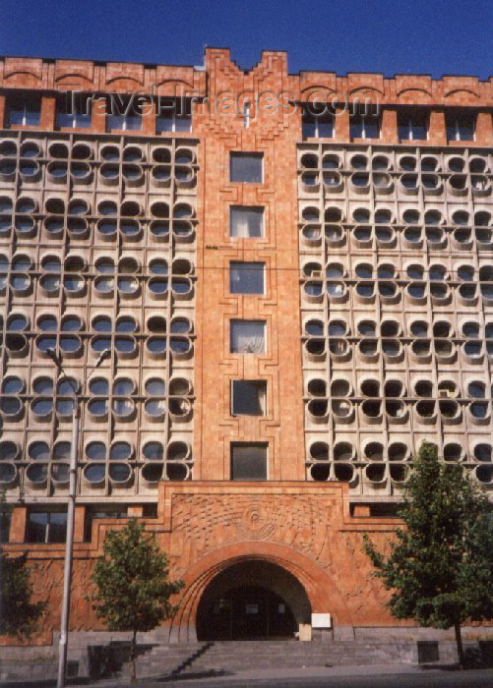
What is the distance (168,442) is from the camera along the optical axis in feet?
134

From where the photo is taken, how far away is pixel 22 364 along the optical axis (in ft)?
137

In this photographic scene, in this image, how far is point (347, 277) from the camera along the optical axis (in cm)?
4462

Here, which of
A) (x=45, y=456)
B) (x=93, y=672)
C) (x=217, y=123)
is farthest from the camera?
(x=217, y=123)

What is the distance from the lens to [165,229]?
4534cm

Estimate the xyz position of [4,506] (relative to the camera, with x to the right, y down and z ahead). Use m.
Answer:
(-9.43, 6.35, 31.70)

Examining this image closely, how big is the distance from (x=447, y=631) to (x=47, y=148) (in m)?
32.9

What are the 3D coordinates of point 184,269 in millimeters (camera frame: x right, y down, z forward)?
(-3379, -4050, 44344)

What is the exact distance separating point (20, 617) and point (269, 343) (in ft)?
59.6

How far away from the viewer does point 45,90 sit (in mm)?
46656

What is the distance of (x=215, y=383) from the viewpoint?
4169 centimetres

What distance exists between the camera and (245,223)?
45.6 meters

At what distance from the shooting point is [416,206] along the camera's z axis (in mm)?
46500

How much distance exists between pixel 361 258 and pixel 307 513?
14940 mm

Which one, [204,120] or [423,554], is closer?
[423,554]

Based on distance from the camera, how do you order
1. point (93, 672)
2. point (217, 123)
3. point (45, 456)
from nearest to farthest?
point (93, 672), point (45, 456), point (217, 123)

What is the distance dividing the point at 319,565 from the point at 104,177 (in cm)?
2410

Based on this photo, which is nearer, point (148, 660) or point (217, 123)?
point (148, 660)

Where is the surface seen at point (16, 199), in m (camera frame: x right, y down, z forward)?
(-12.72, -8.02, 44.94)

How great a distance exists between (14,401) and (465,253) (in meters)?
25.8

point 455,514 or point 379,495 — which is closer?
point 455,514

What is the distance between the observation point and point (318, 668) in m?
31.6

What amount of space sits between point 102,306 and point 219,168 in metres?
10.6
